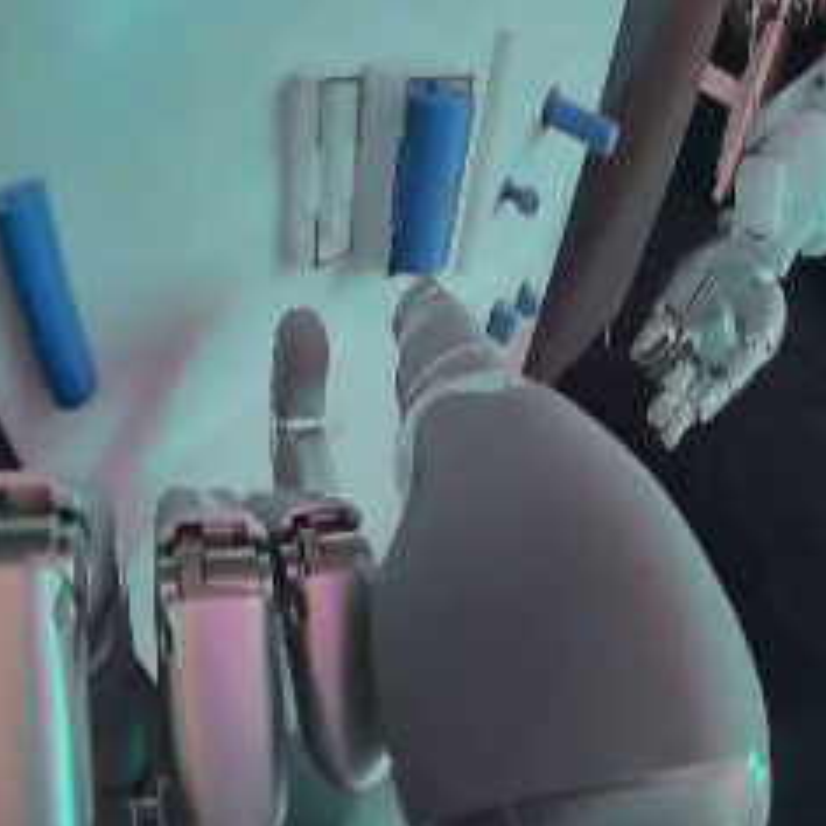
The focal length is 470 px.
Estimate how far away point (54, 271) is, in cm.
9.1
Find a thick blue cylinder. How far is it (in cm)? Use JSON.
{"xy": [22, 215], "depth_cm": 8.0}
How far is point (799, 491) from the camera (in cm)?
105.0
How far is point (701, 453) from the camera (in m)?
1.070
